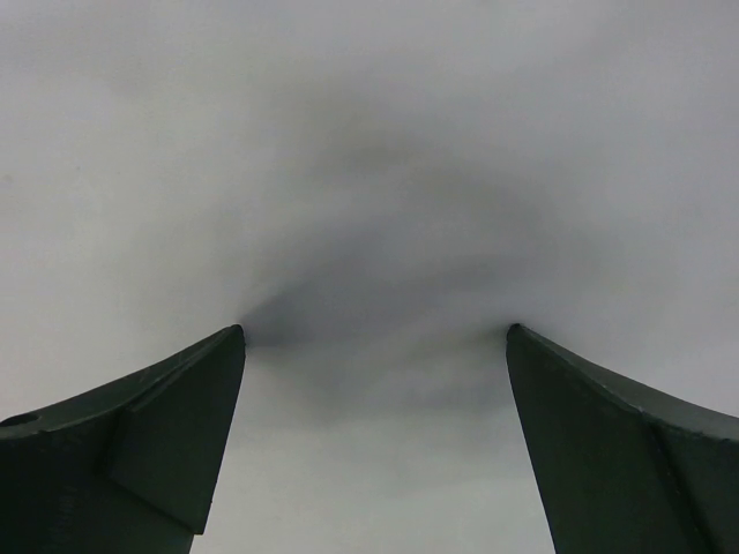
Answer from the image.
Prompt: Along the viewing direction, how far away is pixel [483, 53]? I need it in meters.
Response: about 0.122 m

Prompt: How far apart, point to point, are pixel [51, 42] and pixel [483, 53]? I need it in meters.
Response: about 0.119 m

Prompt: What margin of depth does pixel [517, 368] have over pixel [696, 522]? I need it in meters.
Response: about 0.076 m

